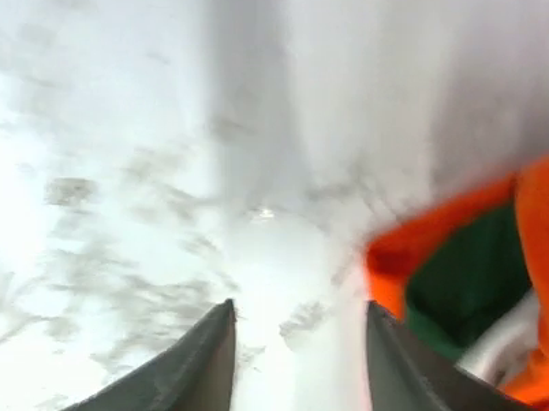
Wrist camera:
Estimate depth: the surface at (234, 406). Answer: 221 millimeters
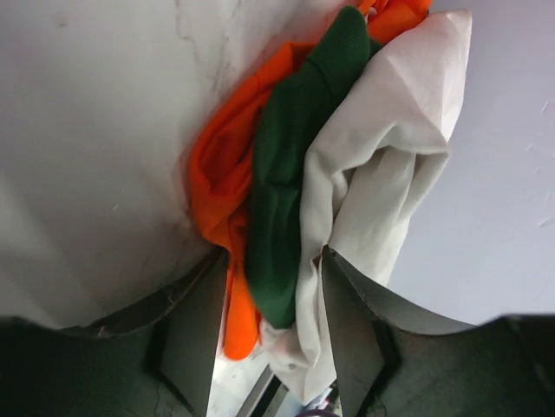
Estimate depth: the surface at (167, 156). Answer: 101 millimeters
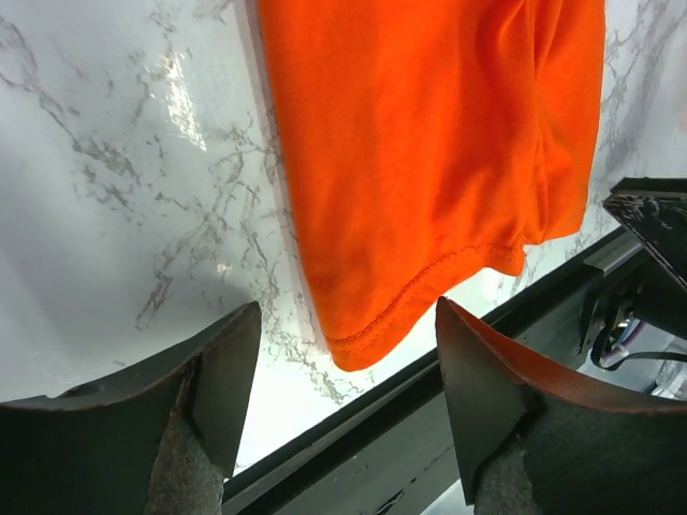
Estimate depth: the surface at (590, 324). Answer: 369 millimeters
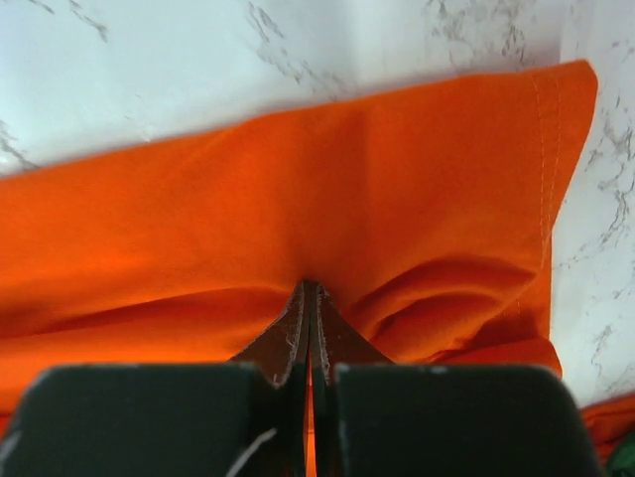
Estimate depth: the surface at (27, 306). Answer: 145 millimeters
